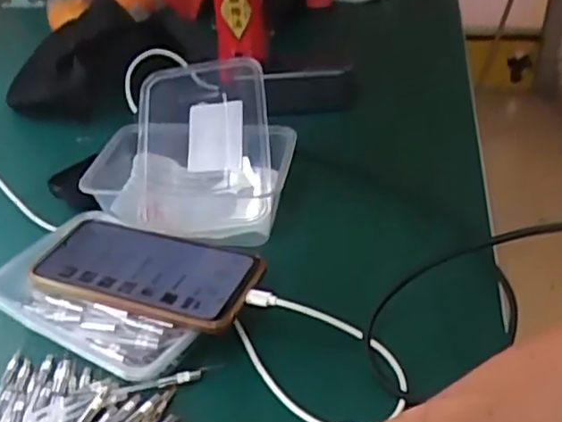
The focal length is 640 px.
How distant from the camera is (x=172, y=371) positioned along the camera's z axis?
42.4cm

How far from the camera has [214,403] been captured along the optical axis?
0.417 meters

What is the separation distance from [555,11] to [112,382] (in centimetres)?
187.6

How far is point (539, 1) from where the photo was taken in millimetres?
2529

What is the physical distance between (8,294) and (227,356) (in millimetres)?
177

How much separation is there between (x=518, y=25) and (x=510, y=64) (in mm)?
152

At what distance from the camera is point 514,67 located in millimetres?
2566

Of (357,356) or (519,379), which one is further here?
(357,356)

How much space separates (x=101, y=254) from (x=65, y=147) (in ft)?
1.089

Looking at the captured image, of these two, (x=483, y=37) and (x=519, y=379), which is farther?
(x=483, y=37)

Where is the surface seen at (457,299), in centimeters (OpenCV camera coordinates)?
(12.7, 6.4, 46.1)

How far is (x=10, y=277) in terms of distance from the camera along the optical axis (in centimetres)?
48.7

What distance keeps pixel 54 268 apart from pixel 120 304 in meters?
0.073

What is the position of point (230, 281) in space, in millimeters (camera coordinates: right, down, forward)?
(-35, 49, 442)

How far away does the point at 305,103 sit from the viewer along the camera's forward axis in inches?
30.61

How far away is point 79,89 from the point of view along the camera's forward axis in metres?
0.740

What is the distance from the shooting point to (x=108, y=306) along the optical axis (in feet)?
1.475

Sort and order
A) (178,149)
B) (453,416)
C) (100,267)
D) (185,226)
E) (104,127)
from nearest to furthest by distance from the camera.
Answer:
(453,416), (100,267), (185,226), (178,149), (104,127)

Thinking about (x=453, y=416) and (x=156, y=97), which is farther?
(x=156, y=97)

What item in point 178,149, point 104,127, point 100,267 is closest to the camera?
point 100,267

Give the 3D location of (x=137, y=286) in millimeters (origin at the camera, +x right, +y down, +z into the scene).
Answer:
(-102, 54, 448)

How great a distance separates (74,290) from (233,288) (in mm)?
120

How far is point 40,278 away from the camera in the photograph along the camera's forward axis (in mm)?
465
